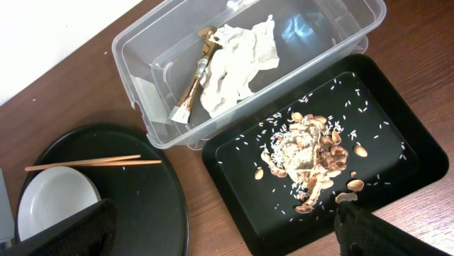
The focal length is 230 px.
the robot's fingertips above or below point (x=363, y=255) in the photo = above
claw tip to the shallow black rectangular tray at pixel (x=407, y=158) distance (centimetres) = 33.1
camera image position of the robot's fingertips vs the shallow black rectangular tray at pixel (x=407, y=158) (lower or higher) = lower
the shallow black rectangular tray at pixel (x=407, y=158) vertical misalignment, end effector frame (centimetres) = down 9.7
